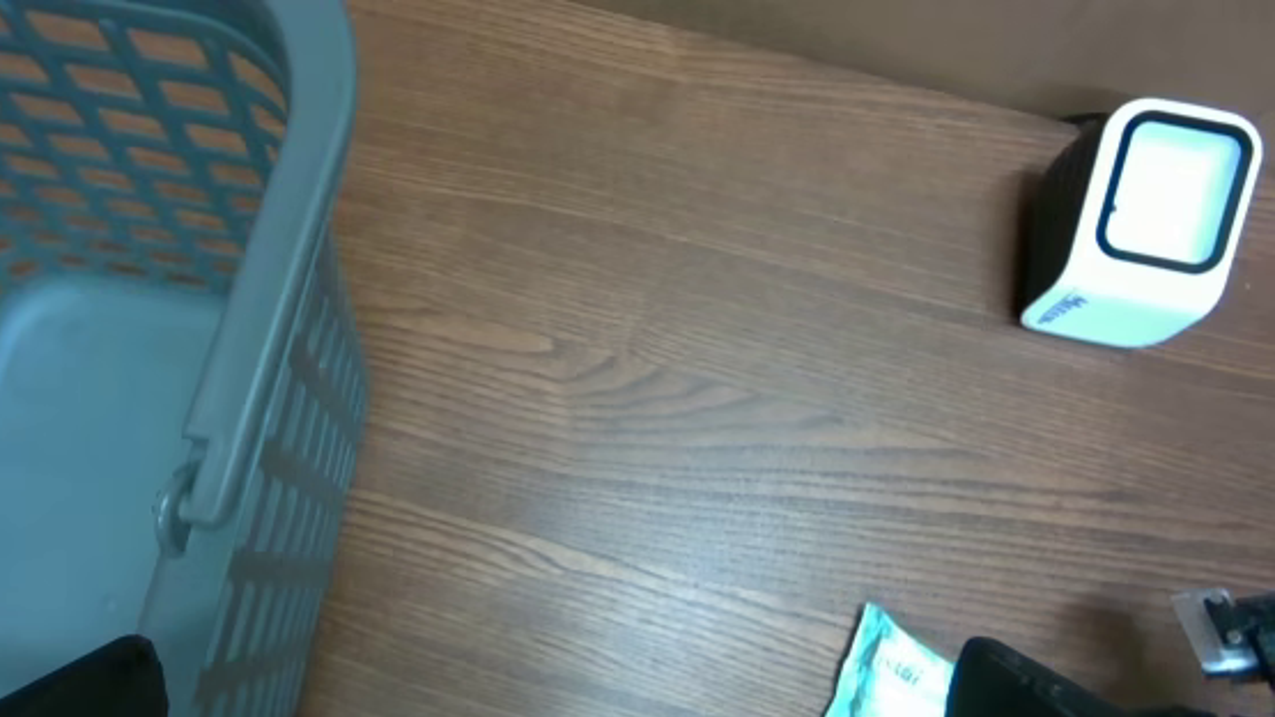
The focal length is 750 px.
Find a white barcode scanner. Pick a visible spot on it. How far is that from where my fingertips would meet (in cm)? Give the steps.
Where the fingertips would meet: at (536, 681), depth: about 9.5 cm
White barcode scanner: at (1149, 182), depth: about 42.4 cm
Forward = object depth - fingertip depth = 42.4 - 9.5 = 32.9 cm
Right of the fingertips: about 34.9 cm
Down from the fingertips: about -16.8 cm
Straight-line distance = sqrt(forward^2 + right^2 + down^2) = sqrt(32.9^2 + 34.9^2 + (-16.8)^2) = 50.8 cm
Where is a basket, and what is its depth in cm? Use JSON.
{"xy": [88, 371], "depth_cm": 45.6}
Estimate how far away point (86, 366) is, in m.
0.457
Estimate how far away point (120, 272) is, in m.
0.454
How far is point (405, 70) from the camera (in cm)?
52.5
